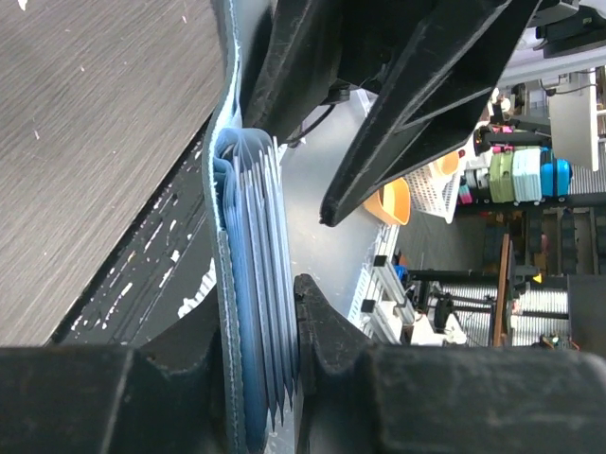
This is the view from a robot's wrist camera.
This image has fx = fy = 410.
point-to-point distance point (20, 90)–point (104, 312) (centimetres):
20.2
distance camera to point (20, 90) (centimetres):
30.9
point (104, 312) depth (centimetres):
36.4
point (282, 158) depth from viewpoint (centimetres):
62.3
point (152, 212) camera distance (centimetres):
41.5
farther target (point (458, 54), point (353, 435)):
point (458, 54)
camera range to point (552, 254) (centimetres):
503.4
